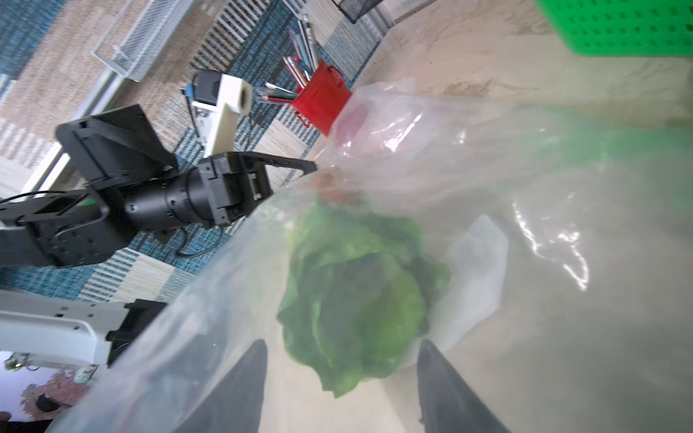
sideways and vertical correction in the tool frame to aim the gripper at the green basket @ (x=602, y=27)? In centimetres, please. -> 16.5 to the right, 11.8 up
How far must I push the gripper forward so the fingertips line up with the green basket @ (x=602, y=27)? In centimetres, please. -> 12.7
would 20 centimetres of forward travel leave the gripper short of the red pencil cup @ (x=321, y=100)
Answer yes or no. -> yes
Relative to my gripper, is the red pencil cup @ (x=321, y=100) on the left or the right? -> left
